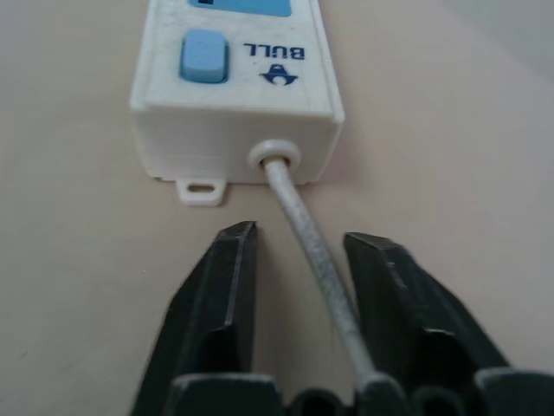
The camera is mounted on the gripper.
* **point (228,15) distance to camera:** 11 cm
* **point (303,344) depth value:** 9 cm
* **point (252,223) distance from viewpoint:** 10 cm
* **further back: point (322,118) or point (330,217):** point (330,217)
* **point (244,144) camera range:** 10 cm
* **point (357,260) z-depth:** 9 cm
